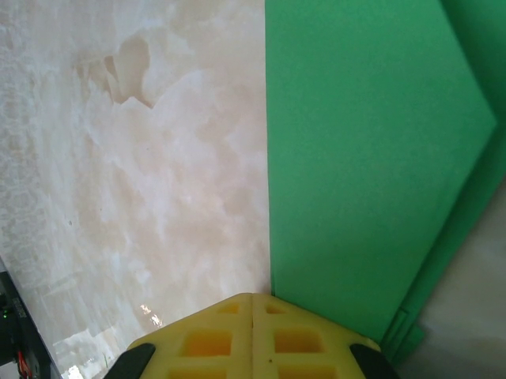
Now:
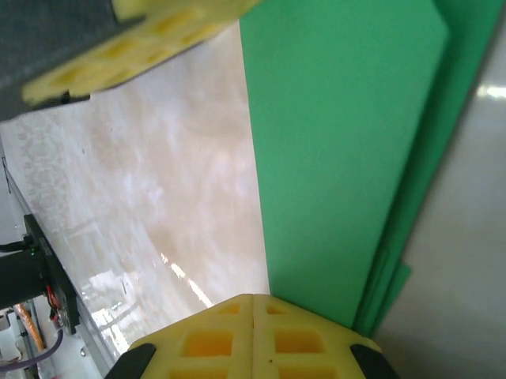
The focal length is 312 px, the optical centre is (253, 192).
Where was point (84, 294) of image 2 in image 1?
[59, 359]
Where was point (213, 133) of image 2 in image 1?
[200, 234]
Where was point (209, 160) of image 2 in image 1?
[196, 257]
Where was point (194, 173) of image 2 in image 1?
[182, 265]
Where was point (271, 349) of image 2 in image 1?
on the gripper
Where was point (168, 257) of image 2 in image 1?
hidden
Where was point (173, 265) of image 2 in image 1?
hidden
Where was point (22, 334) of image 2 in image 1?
out of view
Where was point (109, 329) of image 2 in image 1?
out of view
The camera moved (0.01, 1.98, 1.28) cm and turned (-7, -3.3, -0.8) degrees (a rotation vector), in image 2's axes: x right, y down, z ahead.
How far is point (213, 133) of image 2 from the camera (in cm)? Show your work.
Same point in image 1: (200, 234)
Lens distortion: small
Corrected for the turn = (200, 234) rotated by (7, 3.3, 0.8) degrees = (218, 195)
Disparity in y = 195 - 133 = 62 px
Pixels from centre = 195 - 192 = 3 px
Depth = (focal length * move down - pixels from centre * move ahead) / disparity = (312 * 1.98 - 3 * 1.28) / 62 = (617.76 - 3.84) / 62 = 613.92 / 62 = 9.9 cm
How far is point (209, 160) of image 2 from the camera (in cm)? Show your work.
Same point in image 1: (196, 257)
Lens distortion: small
Corrected for the turn = (196, 257) rotated by (7, 3.3, 0.8) degrees = (215, 217)
Disparity in y = 217 - 160 = 57 px
Pixels from centre = 217 - 192 = 25 px
Depth = (focal length * move down - pixels from centre * move ahead) / disparity = (312 * 1.98 - 25 * 1.28) / 57 = (617.76 - 32) / 57 = 585.76 / 57 = 10.3 cm
